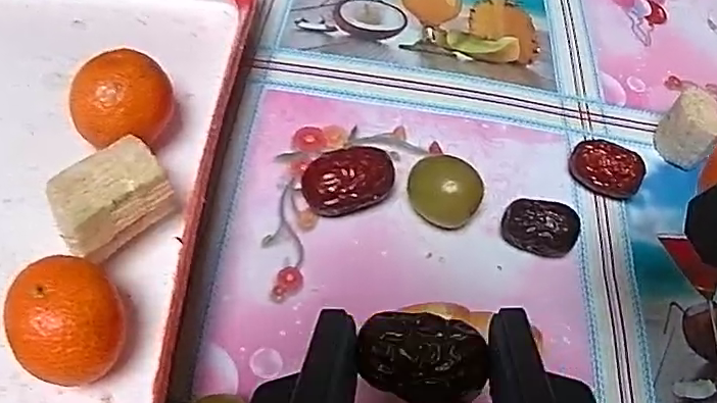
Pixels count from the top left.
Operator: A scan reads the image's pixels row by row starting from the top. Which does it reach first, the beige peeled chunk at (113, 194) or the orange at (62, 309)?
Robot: the beige peeled chunk
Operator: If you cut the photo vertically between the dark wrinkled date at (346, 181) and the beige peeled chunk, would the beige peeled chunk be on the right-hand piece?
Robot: no
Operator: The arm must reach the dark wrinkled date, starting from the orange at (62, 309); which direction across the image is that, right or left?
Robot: right
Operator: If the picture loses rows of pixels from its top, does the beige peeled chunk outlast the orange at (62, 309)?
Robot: no
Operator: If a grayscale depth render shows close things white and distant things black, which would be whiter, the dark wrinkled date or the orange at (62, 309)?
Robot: the orange
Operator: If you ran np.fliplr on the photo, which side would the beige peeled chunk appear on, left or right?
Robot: right
